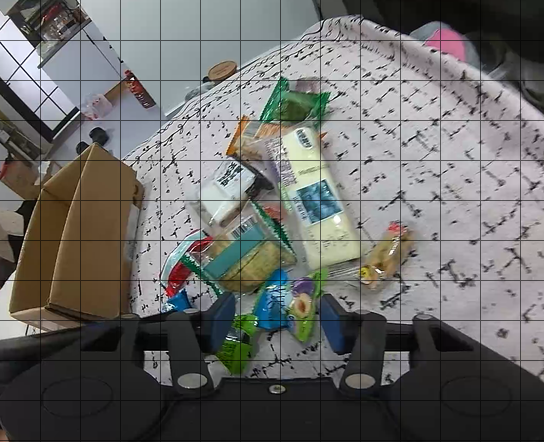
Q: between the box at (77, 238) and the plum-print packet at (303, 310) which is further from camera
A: The box.
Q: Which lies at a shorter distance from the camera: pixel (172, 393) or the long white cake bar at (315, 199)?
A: Pixel (172, 393).
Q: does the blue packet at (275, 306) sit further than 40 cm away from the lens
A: Nope.
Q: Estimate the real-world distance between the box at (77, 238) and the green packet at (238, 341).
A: 18.8 cm.
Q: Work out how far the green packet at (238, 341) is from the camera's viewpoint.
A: 18.3 cm.
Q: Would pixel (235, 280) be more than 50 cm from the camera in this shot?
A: Nope.
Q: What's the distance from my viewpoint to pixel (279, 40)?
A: 123.7 cm.
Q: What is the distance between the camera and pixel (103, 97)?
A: 188.9 cm.
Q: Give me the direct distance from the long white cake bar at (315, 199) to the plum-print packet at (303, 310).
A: 8.1 cm.
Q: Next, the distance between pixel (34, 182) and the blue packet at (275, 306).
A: 216.0 cm.
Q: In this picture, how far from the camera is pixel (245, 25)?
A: 112.1 cm.
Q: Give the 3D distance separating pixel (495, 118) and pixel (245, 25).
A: 130.4 cm.
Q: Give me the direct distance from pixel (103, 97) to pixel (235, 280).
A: 240.0 cm.
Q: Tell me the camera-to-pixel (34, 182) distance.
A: 149.4 cm.
